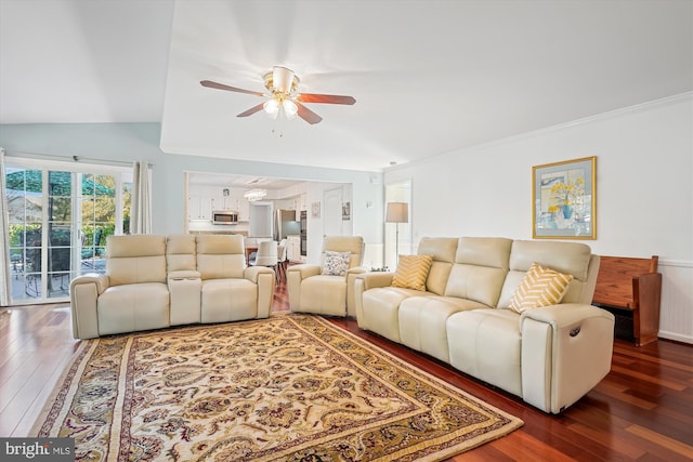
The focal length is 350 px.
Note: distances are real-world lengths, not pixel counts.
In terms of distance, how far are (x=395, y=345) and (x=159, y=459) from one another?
2.13 m

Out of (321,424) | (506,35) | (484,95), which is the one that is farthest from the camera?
(484,95)

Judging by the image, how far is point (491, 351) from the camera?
229cm

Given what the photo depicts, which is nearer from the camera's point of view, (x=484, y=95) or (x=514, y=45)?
(x=514, y=45)

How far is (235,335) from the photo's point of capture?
3.50 metres

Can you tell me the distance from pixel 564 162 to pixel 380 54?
9.02 feet

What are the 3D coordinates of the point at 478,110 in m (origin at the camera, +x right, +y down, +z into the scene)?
(1.51, -1.38, 3.97)

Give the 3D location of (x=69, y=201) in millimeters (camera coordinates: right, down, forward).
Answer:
(-4122, -436, 5148)

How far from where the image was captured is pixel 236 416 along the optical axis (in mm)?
1998

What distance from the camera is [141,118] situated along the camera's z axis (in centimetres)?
519

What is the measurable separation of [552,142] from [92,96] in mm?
5670

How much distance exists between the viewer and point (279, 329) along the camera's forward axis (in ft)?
12.2

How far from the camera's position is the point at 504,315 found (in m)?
2.49

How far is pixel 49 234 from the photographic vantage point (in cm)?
502

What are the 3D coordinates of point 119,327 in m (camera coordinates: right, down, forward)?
(-2.30, 0.98, 3.50)

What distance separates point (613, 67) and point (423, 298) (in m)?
2.51

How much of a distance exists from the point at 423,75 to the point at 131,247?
3767mm

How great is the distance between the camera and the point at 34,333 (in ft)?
11.7

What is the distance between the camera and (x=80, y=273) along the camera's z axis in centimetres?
523

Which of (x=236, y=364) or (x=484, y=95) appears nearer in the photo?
(x=236, y=364)

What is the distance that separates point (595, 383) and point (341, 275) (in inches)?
113

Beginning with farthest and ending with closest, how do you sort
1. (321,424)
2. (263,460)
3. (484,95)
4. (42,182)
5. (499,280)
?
(42,182) → (484,95) → (499,280) → (321,424) → (263,460)

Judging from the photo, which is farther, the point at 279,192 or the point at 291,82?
the point at 279,192
